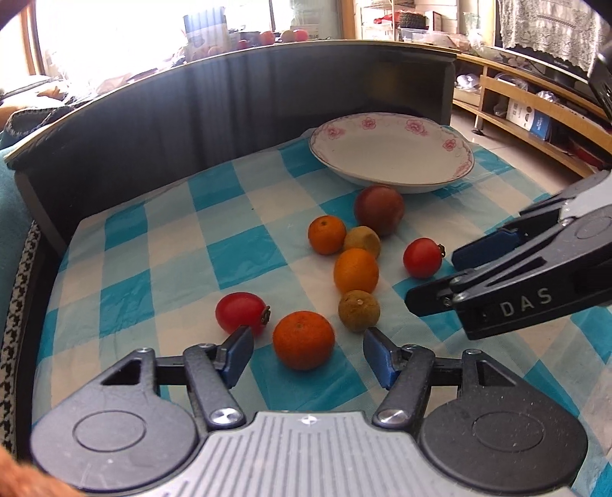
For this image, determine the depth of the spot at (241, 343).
About 11.2 cm
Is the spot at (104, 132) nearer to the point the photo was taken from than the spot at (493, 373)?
No
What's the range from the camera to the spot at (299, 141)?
About 32.3 cm
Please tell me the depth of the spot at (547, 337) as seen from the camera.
About 14.8 cm
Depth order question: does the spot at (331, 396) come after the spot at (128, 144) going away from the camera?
No
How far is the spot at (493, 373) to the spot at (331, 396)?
About 9.8 cm
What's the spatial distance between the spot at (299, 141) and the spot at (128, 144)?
About 20.3 cm
